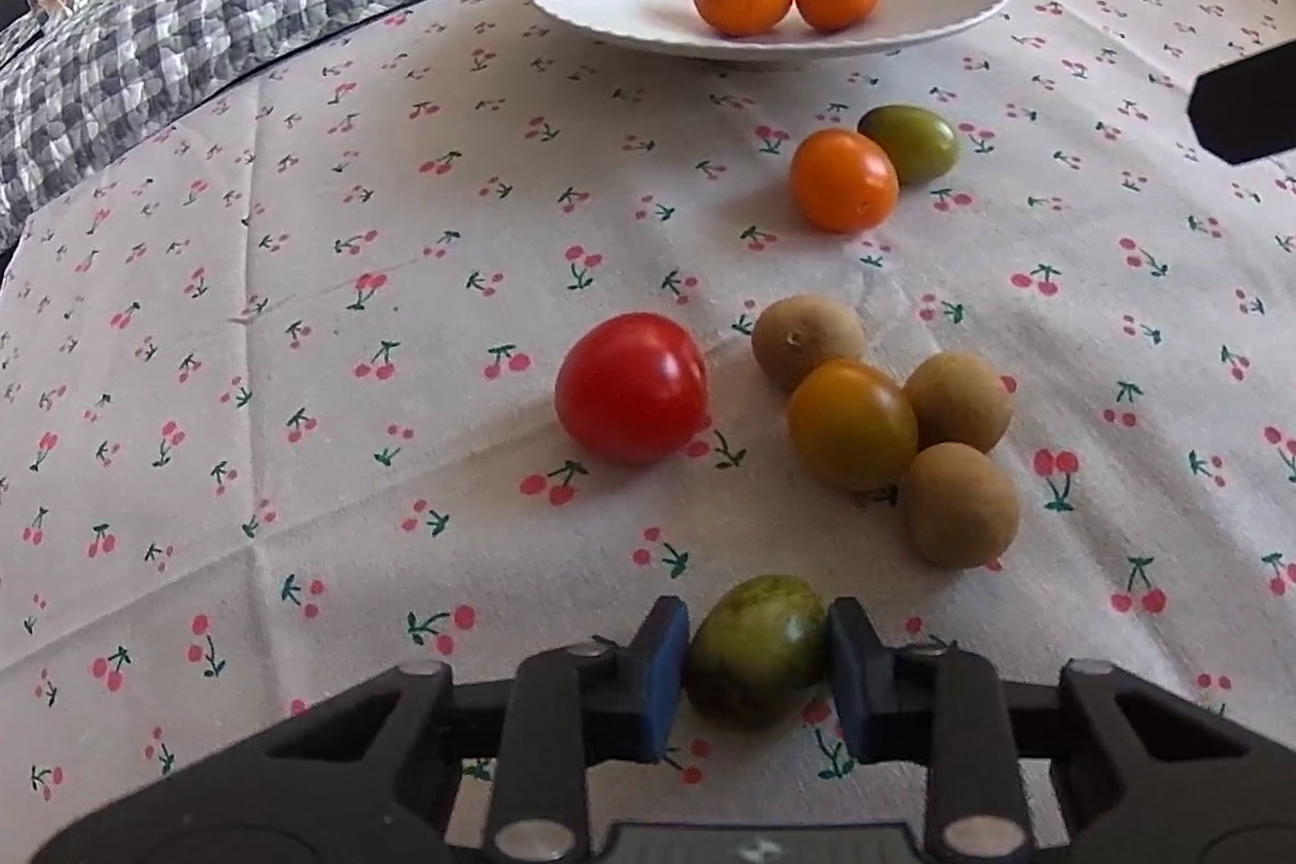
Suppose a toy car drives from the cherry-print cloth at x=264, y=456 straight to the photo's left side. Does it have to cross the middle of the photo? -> No.
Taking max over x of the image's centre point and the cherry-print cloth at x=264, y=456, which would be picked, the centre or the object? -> The centre.
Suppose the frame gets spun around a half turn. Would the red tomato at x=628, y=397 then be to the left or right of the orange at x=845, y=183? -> Right.
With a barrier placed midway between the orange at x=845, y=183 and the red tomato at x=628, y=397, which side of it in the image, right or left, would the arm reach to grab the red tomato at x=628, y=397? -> Left.
